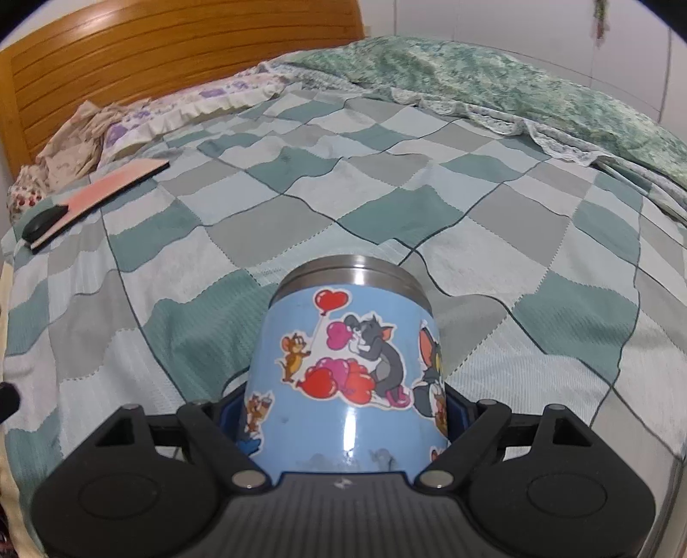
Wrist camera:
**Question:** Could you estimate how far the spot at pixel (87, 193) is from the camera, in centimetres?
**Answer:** 42.0 centimetres.

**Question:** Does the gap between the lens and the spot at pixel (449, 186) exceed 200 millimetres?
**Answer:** Yes.

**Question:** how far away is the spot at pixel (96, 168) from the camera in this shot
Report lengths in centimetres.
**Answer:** 54.1 centimetres.

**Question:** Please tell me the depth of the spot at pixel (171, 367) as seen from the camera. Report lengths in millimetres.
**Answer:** 162 millimetres.

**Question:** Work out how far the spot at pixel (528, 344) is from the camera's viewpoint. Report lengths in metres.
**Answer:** 0.185 metres.

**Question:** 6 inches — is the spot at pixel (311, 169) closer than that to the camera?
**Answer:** No.

